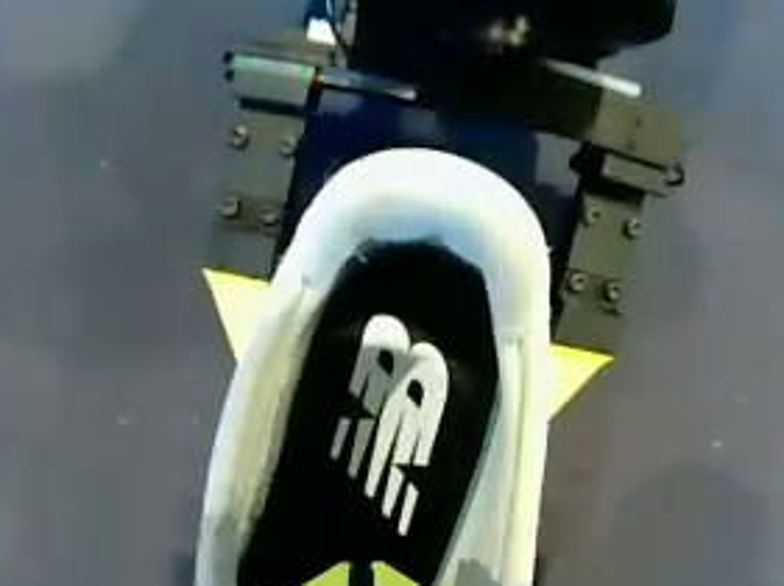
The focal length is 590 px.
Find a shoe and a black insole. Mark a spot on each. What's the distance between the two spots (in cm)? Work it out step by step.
Shoe: at (383, 425), depth ≈ 16.9 cm
Black insole: at (319, 523), depth ≈ 16.6 cm
Offset across the image ≈ 3.4 cm
Depth offset = 16.9 - 16.6 = 0.3 cm
Total distance = √(offset across the image² + depth offset²) = √(3.4² + 0.3²) = 3.4 cm
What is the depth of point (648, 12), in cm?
8.5
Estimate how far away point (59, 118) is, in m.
0.220
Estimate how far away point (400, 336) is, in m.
0.169
